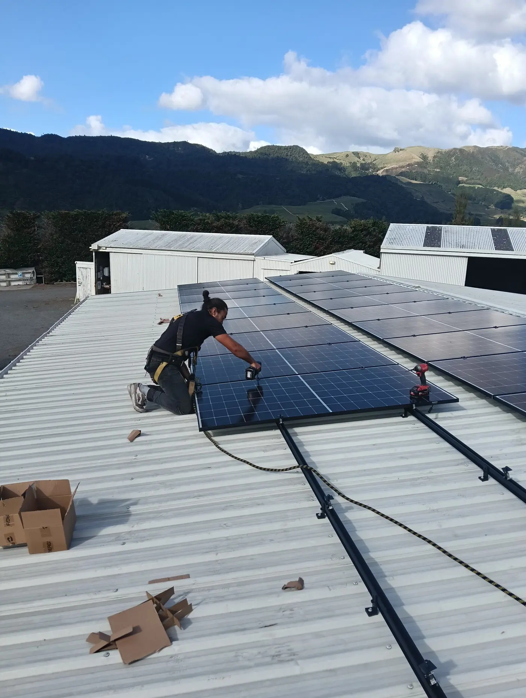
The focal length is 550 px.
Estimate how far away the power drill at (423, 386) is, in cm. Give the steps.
Opposite edges: (423, 363), (425, 400)
Real size ≈ 28.4 cm
Size in the image = √((425 - 423)² + (400 - 363)²) = 37 px
Depth = focal length · real size / size in the image = 550 · 28.4 / 37 = 422.2 cm
